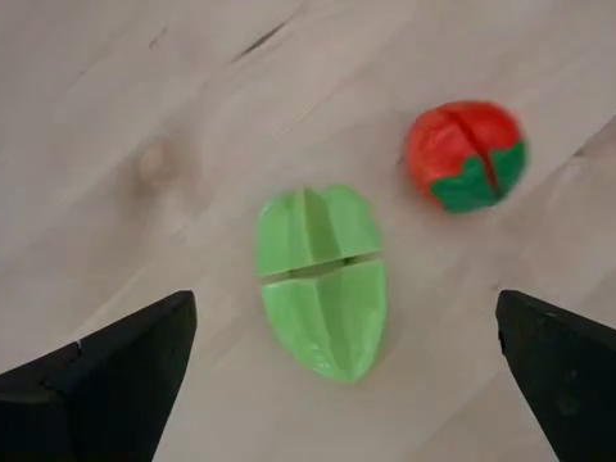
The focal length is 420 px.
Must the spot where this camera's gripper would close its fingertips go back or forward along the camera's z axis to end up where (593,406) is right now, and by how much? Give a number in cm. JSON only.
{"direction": "back", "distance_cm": 4.2}

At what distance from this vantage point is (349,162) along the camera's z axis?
0.19 meters

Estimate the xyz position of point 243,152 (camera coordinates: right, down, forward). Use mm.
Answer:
(-31, -37, 195)

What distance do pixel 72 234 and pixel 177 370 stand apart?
0.14 m

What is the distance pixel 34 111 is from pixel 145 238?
3.43 inches

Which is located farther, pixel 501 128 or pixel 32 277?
pixel 32 277

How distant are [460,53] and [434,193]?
0.258ft

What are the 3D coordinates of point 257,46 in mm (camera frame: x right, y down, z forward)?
(-25, -89, 200)

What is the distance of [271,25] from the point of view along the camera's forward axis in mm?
200

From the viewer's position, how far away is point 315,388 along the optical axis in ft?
0.61

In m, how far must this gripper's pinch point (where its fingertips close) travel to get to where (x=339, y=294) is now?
0.04

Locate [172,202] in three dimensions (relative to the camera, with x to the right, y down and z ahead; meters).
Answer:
(-0.064, -0.014, 0.195)

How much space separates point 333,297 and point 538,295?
0.322 feet

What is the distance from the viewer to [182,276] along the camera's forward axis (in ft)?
0.63

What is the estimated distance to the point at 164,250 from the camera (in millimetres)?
193

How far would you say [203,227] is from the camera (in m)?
0.19

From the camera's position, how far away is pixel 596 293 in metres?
0.18

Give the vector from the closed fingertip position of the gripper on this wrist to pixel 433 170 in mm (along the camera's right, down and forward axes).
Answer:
(40, -43, 49)

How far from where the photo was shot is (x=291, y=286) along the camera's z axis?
0.523 feet

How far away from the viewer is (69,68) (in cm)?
20.3

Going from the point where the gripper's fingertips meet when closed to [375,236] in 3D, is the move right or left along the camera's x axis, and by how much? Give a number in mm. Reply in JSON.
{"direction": "right", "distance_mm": 19}

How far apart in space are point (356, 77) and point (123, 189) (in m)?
0.12

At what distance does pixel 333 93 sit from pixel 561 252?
0.411ft

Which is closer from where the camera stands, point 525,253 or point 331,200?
point 331,200
